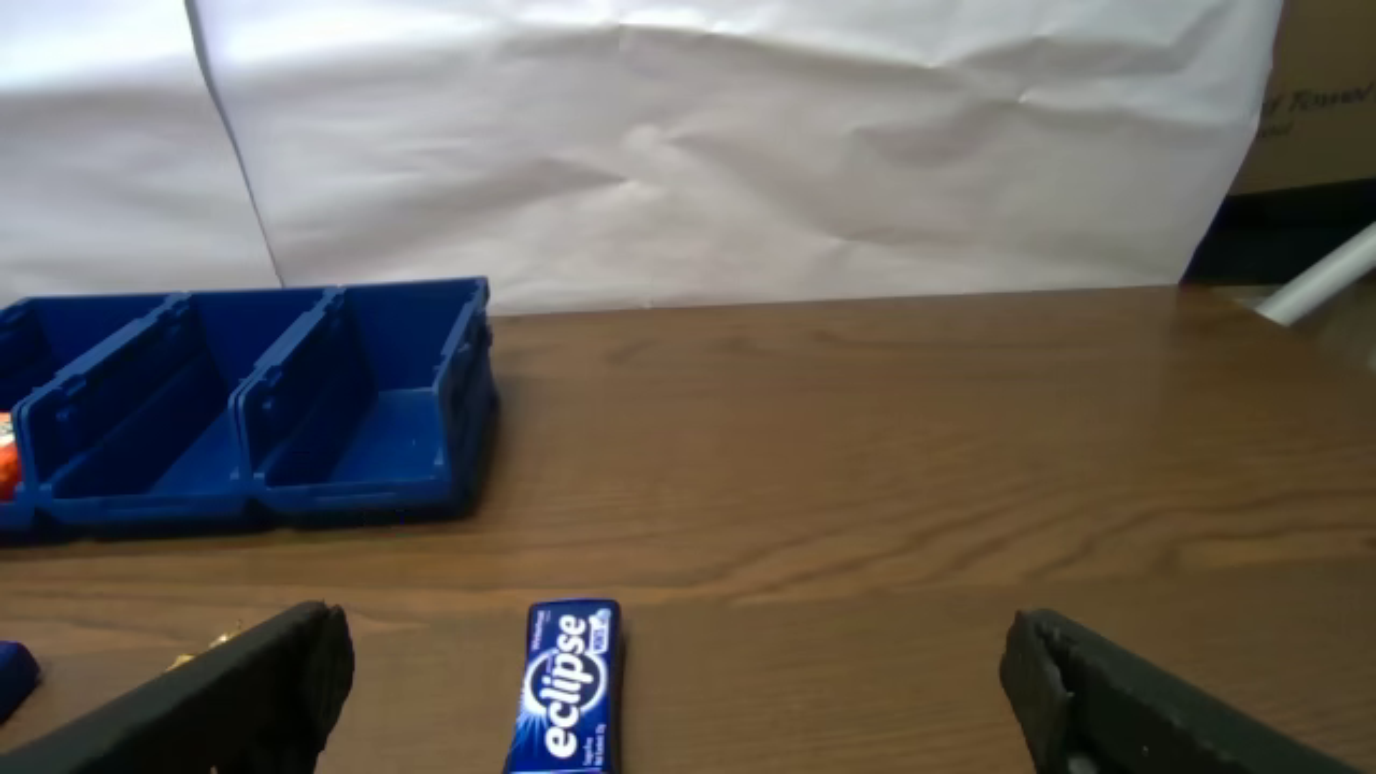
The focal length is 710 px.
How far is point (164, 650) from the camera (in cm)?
30.9
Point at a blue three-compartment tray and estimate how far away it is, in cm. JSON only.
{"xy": [155, 420], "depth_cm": 41.6}
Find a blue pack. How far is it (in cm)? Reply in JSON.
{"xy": [566, 740], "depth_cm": 24.0}
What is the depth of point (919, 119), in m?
0.561
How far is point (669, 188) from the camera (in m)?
0.574
